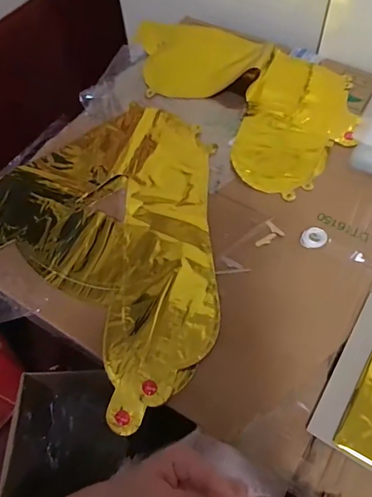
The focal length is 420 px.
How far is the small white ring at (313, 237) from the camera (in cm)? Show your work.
Opposite edges: (299, 238), (328, 238)
Real size ≈ 3.3 cm
Size in the image = 328 − 299 = 29 px
Depth = focal length × real size / size in the image = 420 × 3.3 / 29 = 47.8 cm
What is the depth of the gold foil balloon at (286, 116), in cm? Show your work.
Opposite edges: (313, 62), (265, 193)
Real size ≈ 19.6 cm
Size in the image = √((313 − 265)² + (193 − 62)²) = 140 px
Depth = focal length × real size / size in the image = 420 × 19.6 / 140 = 58.8 cm
